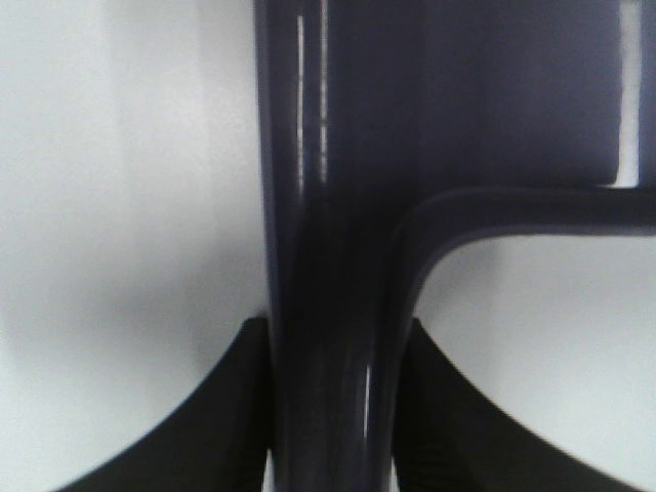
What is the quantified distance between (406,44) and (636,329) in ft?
0.308

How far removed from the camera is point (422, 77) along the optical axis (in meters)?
0.117

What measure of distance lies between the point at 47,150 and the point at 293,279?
0.060 m

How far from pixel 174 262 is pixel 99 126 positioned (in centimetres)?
3.3

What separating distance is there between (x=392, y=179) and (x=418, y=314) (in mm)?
35

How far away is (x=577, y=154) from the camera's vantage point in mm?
126

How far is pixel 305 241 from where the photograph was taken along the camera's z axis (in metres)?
0.123

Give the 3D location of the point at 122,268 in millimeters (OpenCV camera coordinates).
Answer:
(-46, 10, 114)

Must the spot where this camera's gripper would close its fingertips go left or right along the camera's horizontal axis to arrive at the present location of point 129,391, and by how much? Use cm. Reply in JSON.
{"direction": "left", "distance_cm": 4.8}

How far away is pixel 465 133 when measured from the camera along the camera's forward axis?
12.1cm

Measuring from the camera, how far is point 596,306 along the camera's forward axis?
0.129 meters

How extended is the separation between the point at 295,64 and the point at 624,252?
3.62 inches

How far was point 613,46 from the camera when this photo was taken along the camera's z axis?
0.393 feet

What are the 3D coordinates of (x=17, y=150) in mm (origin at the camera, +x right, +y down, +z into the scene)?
(-62, -15, 103)

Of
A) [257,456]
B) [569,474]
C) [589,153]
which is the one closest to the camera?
[569,474]

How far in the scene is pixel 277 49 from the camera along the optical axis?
11.1 cm

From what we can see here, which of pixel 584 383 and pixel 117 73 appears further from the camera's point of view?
pixel 584 383

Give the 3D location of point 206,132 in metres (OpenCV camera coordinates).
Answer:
(-0.025, -0.019, 0.107)

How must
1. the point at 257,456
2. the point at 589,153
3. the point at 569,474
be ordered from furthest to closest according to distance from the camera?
the point at 589,153, the point at 257,456, the point at 569,474

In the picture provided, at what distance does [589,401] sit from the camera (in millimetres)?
138

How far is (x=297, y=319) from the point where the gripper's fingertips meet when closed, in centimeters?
1.2

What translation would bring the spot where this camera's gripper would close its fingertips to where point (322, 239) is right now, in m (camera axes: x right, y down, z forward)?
(-0.001, -0.028, 0.003)

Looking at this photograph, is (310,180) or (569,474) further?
(310,180)

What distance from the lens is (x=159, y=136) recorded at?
0.105 metres

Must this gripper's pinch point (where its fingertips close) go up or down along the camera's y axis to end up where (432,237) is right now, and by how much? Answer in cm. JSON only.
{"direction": "up", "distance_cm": 2.8}

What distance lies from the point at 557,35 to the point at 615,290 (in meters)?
0.064
